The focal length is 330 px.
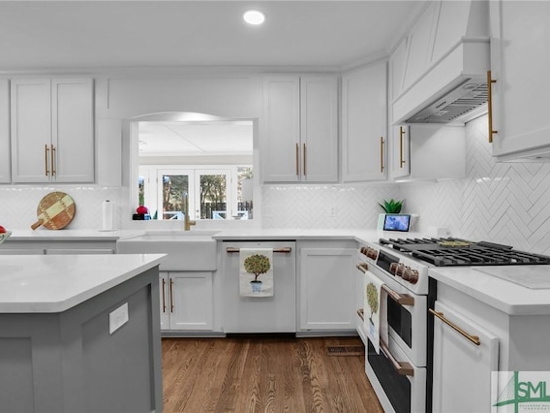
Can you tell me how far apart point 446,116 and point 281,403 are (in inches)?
79.2

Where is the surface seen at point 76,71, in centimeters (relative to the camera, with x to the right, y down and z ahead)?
(-187, -128, 318)

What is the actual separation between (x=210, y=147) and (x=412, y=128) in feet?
14.6

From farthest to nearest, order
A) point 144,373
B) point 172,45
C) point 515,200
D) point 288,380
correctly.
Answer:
1. point 172,45
2. point 288,380
3. point 515,200
4. point 144,373

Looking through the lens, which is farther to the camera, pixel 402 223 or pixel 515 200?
pixel 402 223

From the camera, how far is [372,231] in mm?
3066

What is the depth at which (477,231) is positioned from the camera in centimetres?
213

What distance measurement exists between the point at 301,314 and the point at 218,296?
73 cm

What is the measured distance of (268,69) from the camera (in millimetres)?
3101

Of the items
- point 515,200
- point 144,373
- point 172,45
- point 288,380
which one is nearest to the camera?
point 144,373

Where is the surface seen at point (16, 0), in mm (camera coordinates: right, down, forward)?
(-1647, -1314, 2157)

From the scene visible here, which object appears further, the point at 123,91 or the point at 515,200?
the point at 123,91

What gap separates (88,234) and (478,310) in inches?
117

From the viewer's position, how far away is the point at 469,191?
2.23m

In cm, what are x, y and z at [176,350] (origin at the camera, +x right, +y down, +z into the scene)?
(-79, 116, 269)

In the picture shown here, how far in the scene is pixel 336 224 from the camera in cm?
337

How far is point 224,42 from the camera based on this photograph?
8.74 ft

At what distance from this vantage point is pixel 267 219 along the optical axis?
3.42 m

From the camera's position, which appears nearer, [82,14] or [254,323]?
[82,14]

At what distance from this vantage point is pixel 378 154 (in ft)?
9.40

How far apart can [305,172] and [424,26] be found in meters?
1.45

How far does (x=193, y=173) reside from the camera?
710 cm

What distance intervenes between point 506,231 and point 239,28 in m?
2.22
